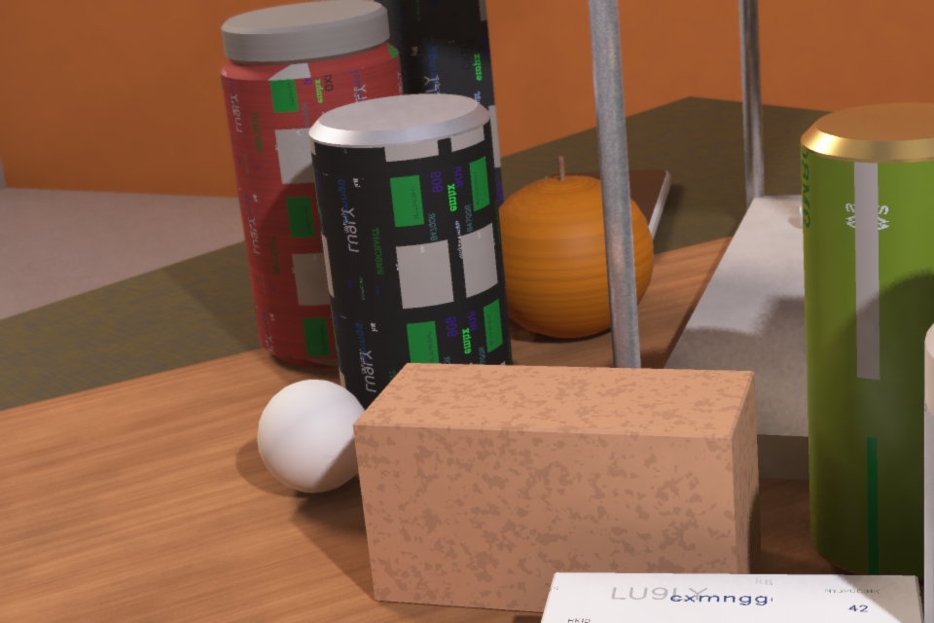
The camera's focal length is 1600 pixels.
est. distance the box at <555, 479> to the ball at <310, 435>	119 mm
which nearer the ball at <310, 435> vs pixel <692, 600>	pixel <692, 600>
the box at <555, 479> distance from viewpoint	456 mm
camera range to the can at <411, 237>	560 mm
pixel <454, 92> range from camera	707 mm
